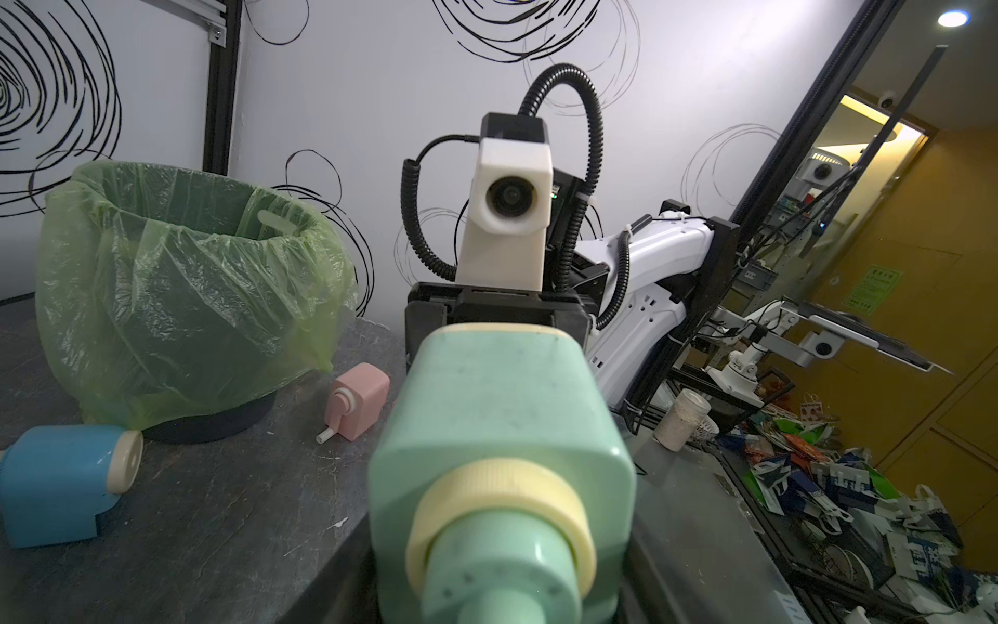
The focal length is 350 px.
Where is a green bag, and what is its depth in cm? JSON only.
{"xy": [192, 308], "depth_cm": 28.6}
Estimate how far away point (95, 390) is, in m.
0.28
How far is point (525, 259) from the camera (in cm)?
18.8
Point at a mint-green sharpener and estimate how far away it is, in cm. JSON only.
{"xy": [500, 404], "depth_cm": 8.0}
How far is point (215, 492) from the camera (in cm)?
36.4
